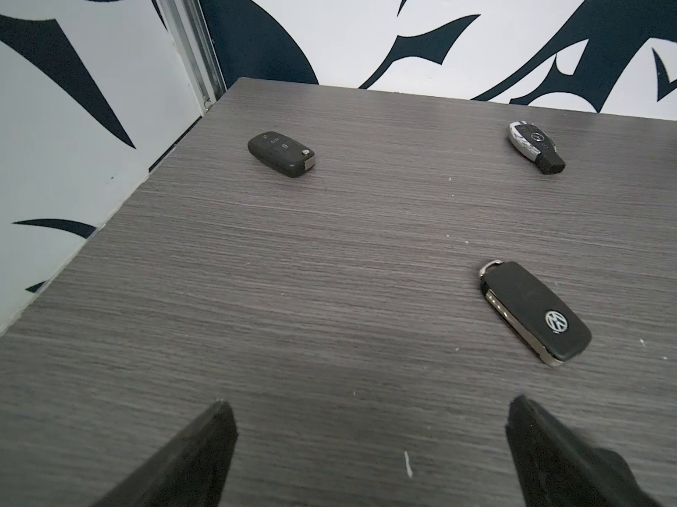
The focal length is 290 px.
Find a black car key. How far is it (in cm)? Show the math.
Position in the image: (534, 311)
Opposite edges: (512, 327), (551, 291)
Apparent span = √((551 - 512)² + (327 - 291)²) = 53 px
True span ≈ 3.5 cm
Depth = focal length × true span / apparent span = 290 × 3.5 / 53 = 19.2 cm
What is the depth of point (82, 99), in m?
0.272
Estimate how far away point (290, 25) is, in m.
0.371
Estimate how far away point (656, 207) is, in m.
0.271
